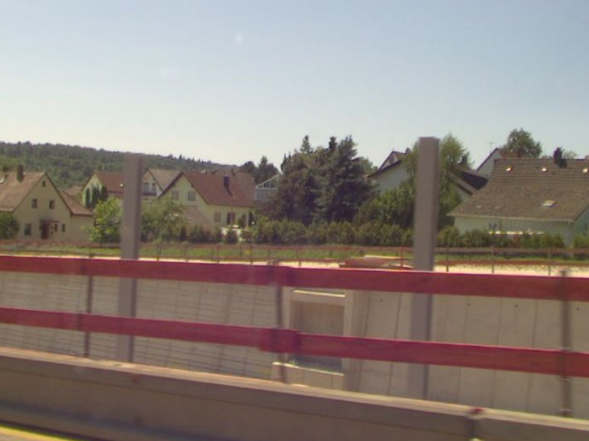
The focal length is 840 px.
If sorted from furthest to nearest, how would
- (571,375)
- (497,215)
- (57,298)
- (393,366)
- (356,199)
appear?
1. (356,199)
2. (497,215)
3. (57,298)
4. (393,366)
5. (571,375)

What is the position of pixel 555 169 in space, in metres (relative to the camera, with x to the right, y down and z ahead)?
(21.04, -3.94, 69.67)

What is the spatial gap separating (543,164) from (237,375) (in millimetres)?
42336

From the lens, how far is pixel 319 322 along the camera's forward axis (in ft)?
118

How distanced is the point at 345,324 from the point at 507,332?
6335 mm

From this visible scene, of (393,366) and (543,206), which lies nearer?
(393,366)

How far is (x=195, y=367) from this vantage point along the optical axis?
38061mm

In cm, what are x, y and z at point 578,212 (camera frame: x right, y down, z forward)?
(2030, -56, 6180)

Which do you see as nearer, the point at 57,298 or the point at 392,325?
the point at 392,325

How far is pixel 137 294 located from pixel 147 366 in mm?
26596

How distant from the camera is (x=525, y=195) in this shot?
2655 inches

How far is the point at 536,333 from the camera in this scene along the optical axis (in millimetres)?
31417

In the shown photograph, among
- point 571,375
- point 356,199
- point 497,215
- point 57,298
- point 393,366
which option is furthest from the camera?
point 356,199

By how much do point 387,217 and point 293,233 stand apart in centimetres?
1274

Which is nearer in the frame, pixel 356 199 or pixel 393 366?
pixel 393 366

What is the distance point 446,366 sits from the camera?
3263 centimetres

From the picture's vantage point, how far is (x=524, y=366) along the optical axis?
31366 millimetres

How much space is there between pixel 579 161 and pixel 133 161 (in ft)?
202

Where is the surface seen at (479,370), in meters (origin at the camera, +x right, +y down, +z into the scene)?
(6.88, 5.40, 32.06)

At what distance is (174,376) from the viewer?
38497 mm

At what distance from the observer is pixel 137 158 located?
13517mm

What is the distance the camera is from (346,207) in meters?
79.2

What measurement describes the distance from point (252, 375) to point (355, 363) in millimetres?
4892
